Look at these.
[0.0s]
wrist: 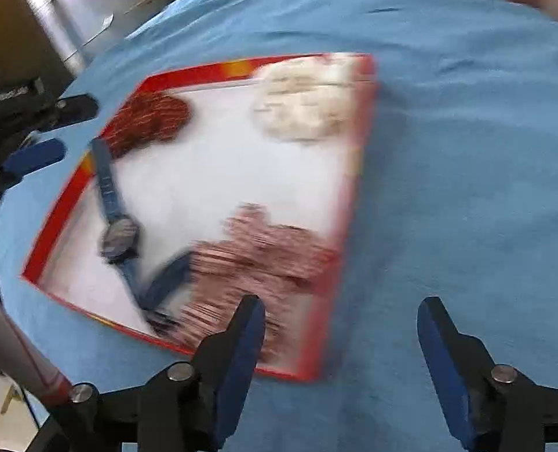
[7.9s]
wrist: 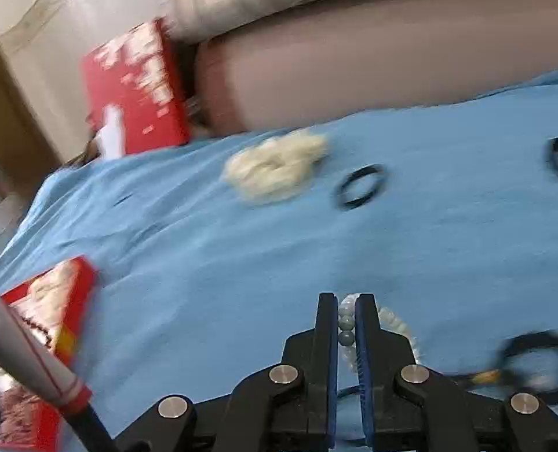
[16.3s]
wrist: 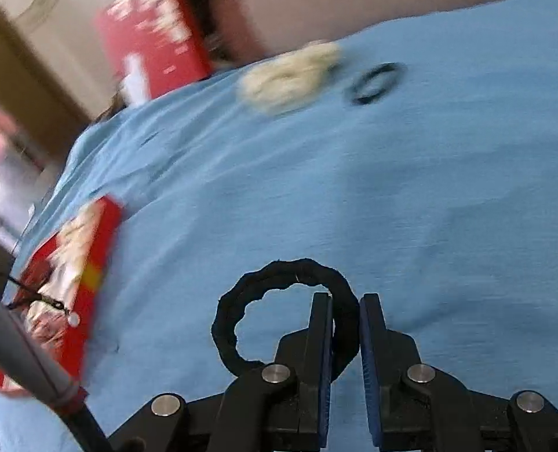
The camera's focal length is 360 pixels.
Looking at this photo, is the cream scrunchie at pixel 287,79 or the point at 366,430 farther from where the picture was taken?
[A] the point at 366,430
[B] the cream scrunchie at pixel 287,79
B
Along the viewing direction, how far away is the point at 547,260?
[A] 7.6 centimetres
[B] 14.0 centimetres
B
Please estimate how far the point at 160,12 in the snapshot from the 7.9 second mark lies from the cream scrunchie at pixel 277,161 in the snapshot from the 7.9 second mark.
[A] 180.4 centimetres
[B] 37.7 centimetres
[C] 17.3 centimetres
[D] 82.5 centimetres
B
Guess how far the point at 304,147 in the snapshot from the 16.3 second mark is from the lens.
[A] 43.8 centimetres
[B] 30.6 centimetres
B
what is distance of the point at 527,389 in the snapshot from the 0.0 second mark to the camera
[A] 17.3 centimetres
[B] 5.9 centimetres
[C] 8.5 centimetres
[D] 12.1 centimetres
B
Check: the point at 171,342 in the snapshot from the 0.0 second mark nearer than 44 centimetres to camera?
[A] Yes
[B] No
A
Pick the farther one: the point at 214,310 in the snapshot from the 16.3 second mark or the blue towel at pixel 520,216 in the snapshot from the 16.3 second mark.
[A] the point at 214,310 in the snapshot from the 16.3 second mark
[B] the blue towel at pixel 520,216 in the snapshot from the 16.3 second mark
A
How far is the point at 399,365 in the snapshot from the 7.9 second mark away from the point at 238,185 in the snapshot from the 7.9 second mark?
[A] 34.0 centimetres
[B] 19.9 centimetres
A
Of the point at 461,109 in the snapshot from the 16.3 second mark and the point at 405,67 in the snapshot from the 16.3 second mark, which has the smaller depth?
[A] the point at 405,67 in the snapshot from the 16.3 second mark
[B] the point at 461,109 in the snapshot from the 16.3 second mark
B
